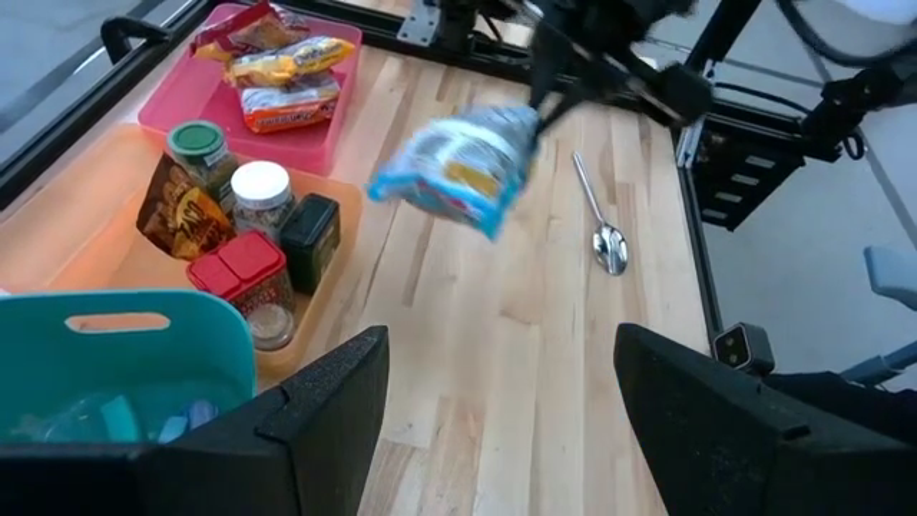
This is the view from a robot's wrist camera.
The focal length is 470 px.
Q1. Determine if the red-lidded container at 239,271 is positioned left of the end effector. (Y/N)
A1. Y

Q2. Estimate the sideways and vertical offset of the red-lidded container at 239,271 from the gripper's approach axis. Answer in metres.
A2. left: 0.183 metres, down: 0.074 metres

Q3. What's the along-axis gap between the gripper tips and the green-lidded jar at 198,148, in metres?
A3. 0.303 metres

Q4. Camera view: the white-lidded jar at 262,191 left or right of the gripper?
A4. left

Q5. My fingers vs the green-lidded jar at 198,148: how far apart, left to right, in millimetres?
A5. left: 235 millimetres

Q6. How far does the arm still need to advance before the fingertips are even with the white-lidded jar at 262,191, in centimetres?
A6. 27.5 centimetres

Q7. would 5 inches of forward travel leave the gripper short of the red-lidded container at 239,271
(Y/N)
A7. Y

